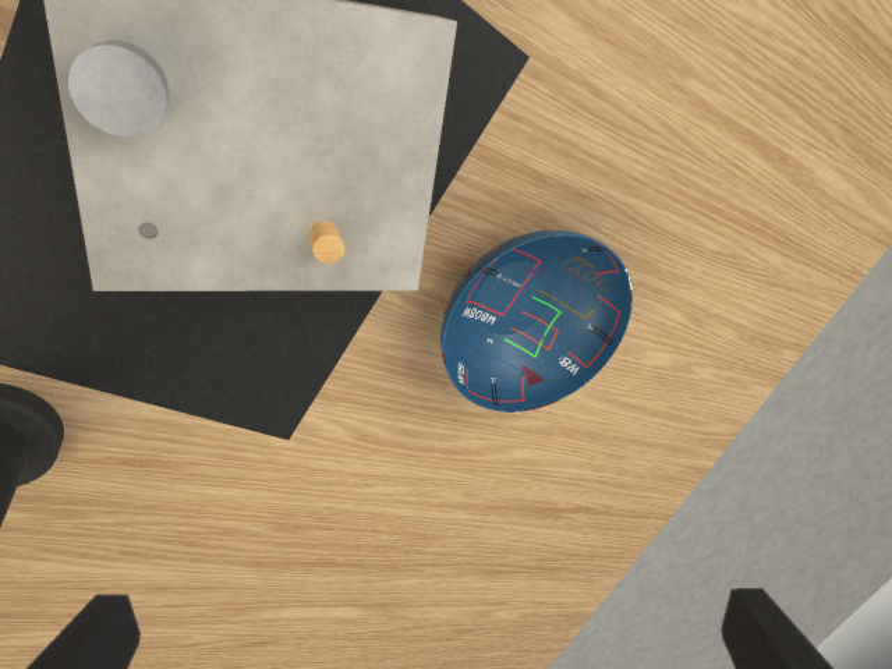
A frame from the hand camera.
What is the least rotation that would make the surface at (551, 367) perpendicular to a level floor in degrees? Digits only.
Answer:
41
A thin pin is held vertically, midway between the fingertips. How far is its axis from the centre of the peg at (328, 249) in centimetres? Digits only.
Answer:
6.1
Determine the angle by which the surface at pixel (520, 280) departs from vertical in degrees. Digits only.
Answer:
90
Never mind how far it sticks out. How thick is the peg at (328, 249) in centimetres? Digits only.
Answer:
2.0
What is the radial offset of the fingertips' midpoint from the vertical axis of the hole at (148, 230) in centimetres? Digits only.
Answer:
9.7
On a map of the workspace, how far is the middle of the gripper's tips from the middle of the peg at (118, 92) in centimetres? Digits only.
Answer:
8.7
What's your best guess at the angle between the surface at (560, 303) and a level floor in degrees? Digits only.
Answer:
30
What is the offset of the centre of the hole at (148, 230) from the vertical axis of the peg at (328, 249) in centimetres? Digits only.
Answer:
10.5
